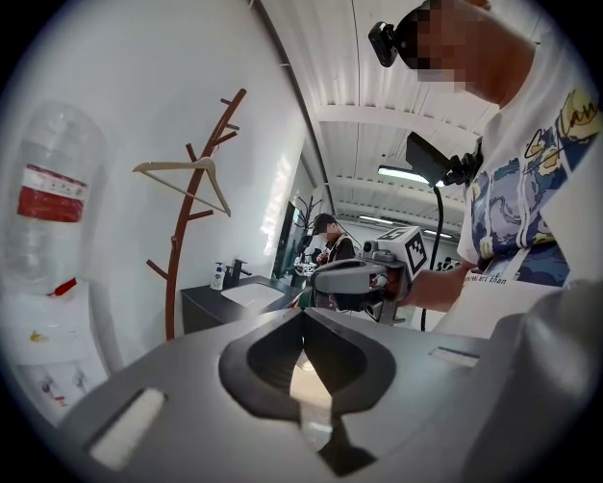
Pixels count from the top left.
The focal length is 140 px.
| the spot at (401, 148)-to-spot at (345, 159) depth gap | 0.7 meters. |
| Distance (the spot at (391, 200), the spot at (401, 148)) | 1.9 meters. |
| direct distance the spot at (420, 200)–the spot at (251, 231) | 3.6 meters. |
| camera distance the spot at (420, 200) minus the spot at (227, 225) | 1.8 meters. |
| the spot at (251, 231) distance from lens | 1.2 meters. |
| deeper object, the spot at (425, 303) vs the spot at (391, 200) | The spot at (391, 200). |
